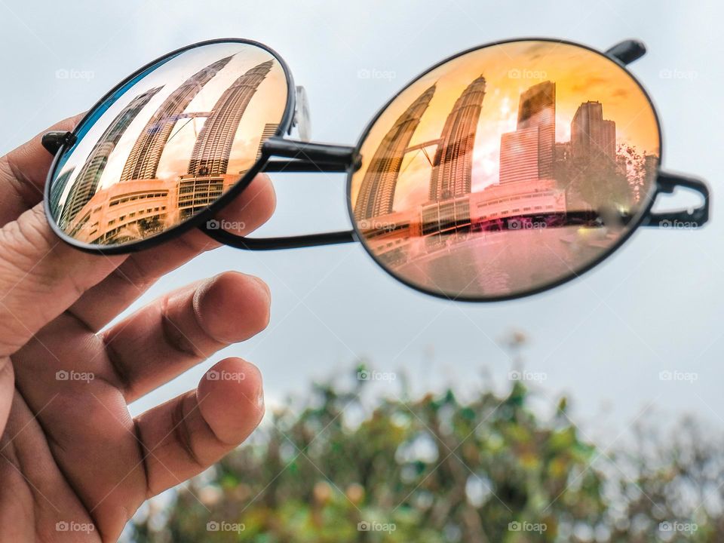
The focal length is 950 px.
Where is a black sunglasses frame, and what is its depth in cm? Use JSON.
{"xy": [351, 164], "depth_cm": 17.0}
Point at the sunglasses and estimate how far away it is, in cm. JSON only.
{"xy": [414, 170], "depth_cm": 17.6}
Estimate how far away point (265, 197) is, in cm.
19.4
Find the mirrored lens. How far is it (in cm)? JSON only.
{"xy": [506, 170], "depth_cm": 17.1}
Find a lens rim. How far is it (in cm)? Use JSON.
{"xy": [544, 286], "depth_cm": 16.1}
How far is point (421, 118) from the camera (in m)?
0.179
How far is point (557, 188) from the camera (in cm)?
17.0
